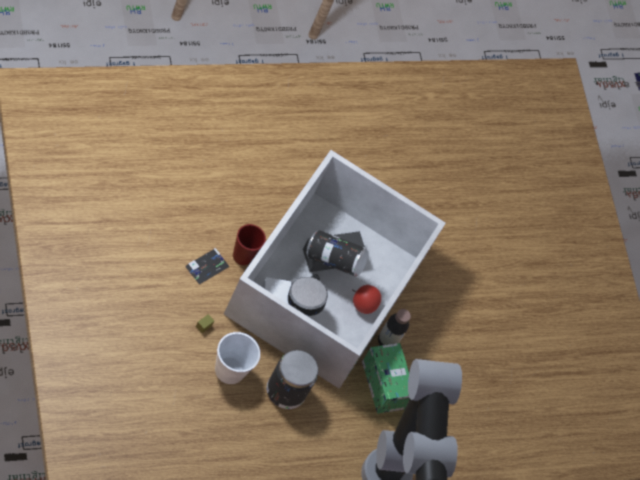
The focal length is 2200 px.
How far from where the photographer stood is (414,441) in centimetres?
433.6

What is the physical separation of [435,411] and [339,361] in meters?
0.385

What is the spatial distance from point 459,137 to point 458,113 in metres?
0.066

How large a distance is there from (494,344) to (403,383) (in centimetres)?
29.4

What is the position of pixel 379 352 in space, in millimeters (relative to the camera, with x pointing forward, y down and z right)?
(4757, 243, 129)

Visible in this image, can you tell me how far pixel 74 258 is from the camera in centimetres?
476.9

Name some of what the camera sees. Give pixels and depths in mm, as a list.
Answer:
- card [207,266]: 4839 mm
- bottle [394,328]: 4772 mm

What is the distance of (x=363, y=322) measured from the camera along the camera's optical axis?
4.866 metres

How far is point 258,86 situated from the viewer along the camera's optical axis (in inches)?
200.68

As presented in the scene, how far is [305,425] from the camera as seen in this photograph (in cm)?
471.5

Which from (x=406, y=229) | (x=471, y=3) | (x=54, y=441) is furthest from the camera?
(x=471, y=3)

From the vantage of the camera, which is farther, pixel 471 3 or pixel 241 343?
pixel 471 3

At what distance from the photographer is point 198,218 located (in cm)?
489.2

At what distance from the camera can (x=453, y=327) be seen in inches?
193.72

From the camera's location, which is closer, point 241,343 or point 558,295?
point 241,343

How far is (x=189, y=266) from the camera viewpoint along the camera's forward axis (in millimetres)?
4828

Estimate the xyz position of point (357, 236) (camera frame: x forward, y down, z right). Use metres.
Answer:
(4.903, -0.008, 0.084)

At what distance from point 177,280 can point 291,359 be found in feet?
1.116
